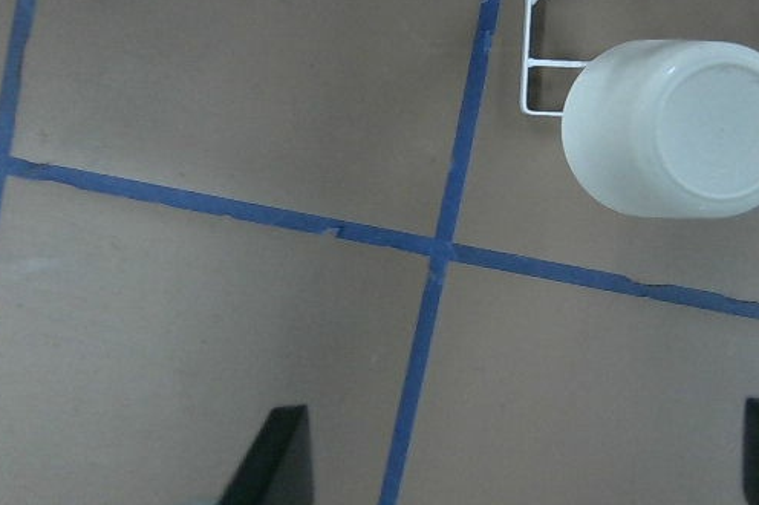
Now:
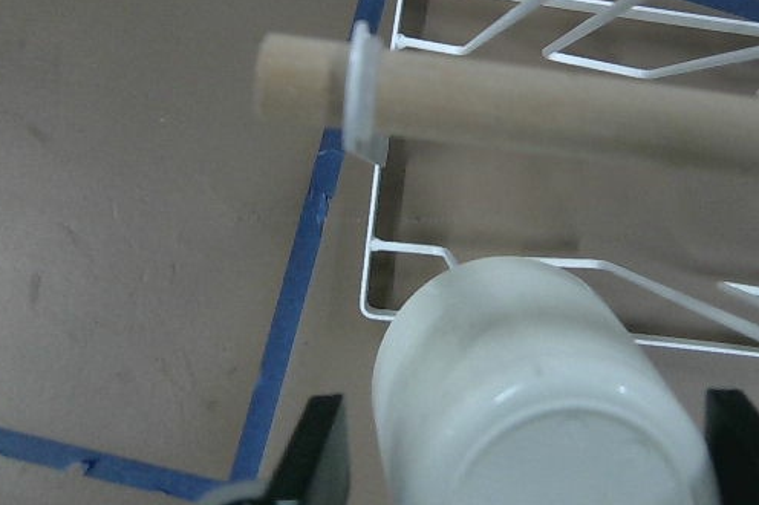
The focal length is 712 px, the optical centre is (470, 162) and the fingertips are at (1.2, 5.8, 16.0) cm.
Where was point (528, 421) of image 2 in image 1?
[698, 73]
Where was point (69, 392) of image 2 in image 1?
[321, 180]
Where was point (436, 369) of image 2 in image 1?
[634, 75]
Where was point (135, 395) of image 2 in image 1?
[367, 179]
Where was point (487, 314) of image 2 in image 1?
[655, 49]
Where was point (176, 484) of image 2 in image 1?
[399, 240]
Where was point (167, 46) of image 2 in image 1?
out of view
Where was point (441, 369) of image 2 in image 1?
[637, 74]
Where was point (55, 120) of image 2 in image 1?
out of view
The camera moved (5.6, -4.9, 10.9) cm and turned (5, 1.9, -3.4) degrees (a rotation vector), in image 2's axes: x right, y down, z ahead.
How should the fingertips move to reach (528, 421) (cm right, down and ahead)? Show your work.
In image 1: (698, 73)
Lens distortion: small
With the camera's turn undone = (698, 73) rotated by (-5, -1.9, 3.4) degrees = (674, 149)
Parallax in y = 149 - 421 = -272 px
Pixels from centre = 149 - 162 = -13 px
Depth = (focal length * move down - pixels from centre * move ahead) / parallax = (712 * (-4.9) - (-13) * 10.9) / (-272) = (-3488.8 - (-141.7)) / (-272) = -3347.1 / (-272) = 12.3 cm
Right of the camera = (x - centre x) * depth / focal length = (528 - 470) * 12.3 / 712 = 1.0 cm
Down from the camera = (y - centre y) * depth / focal length = (421 - 162) * 12.3 / 712 = 4.5 cm
From the fingertips = (right, down, depth) - fingertips = (1.0, 4.5, 12.3) - (1.2, 5.8, 16.0) = (-0.2, -1.3, -3.7) cm
Between the fingers? maybe
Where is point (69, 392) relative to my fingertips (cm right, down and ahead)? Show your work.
In image 1: (321, 180)
Lens distortion: small
With the camera's turn undone = (321, 180) rotated by (-5, -1.9, 3.4) degrees = (293, 233)
Parallax in x = 293 - 69 = 224 px
Pixels from centre = 293 - 470 = -177 px
Depth = (focal length * move right - pixels from centre * move ahead) / parallax = (712 * 5.6 - (-177) * 10.9) / 224 = (3987.2 - (-1929.3)) / 224 = 5916.5 / 224 = 26.4 cm
Right of the camera = (x - centre x) * depth / focal length = (69 - 470) * 26.4 / 712 = -14.9 cm
Down from the camera = (y - centre y) * depth / focal length = (392 - 162) * 26.4 / 712 = 8.5 cm
From the fingertips = (right, down, depth) - fingertips = (-14.9, 8.5, 26.4) - (1.2, 5.8, 16.0) = (-16.1, 2.7, 10.4) cm
Between the fingers? no
